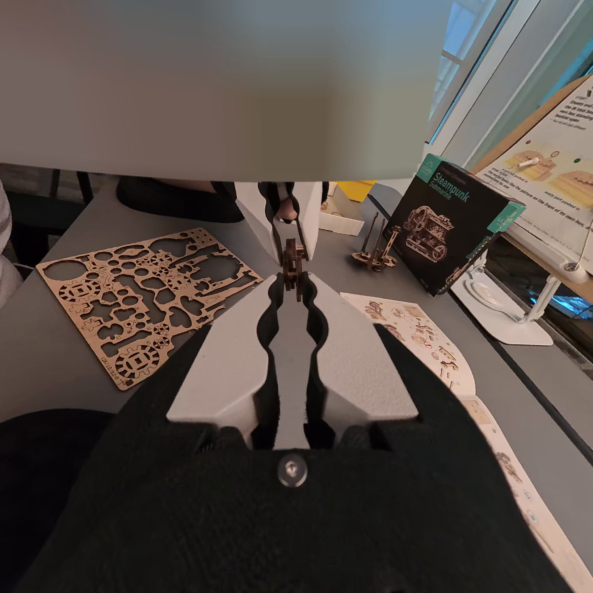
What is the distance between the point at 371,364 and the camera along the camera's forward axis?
0.078m

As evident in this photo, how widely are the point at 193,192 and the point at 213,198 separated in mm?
32

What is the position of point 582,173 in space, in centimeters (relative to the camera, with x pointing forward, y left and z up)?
(34.1, -39.2, 16.8)

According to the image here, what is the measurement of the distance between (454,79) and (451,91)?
0.106m

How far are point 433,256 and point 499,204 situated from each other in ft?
0.375

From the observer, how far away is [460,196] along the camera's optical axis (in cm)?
38.6

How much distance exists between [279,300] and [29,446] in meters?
0.162

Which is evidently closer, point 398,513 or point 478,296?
point 398,513

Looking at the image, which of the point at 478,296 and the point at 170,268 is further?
the point at 478,296

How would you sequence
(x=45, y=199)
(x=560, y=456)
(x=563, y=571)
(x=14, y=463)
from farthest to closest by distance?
(x=45, y=199), (x=560, y=456), (x=563, y=571), (x=14, y=463)

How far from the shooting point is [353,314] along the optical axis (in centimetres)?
10.0

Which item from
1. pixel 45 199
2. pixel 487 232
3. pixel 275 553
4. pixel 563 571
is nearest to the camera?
pixel 275 553

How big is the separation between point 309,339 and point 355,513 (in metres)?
0.237

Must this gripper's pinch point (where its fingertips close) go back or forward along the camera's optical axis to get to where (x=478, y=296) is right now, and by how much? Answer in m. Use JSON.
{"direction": "forward", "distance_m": 0.319}

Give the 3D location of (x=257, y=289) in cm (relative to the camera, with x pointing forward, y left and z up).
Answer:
(11.6, 1.8, 0.3)

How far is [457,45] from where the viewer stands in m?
2.445

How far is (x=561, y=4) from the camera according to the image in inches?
82.72

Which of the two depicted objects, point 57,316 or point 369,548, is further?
point 57,316

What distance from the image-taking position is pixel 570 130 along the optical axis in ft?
1.209

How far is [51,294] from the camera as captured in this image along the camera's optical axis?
0.225 metres

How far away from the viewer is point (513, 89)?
240.4cm

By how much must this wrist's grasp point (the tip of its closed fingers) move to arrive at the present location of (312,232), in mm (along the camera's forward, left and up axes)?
(26, -13, 33)

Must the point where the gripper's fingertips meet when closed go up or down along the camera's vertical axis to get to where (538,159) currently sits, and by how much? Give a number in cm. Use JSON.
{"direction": "up", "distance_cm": 19.9}

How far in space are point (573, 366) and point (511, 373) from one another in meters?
0.174

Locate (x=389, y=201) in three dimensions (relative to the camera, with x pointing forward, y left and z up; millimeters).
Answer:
(756, -283, 289)

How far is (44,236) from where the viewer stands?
44.5 centimetres

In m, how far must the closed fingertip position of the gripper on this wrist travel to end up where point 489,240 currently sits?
0.349
